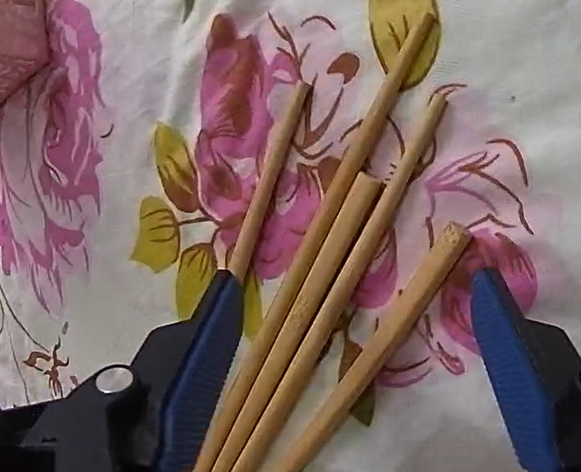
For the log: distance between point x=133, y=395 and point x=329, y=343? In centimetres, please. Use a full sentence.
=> The actual distance between point x=133, y=395 and point x=329, y=343 is close to 9.8 cm.
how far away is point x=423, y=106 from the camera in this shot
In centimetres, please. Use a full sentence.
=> The z-distance from the camera to point x=423, y=106 is 14.6 cm.
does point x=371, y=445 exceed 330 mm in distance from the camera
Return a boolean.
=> False
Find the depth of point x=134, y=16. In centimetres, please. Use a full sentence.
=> In camera coordinates, point x=134, y=16 has a depth of 19.8 cm.
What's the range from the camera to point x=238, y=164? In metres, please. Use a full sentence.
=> The estimated depth of point x=238, y=164 from the camera is 0.180 m.
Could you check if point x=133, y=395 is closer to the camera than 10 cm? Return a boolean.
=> True
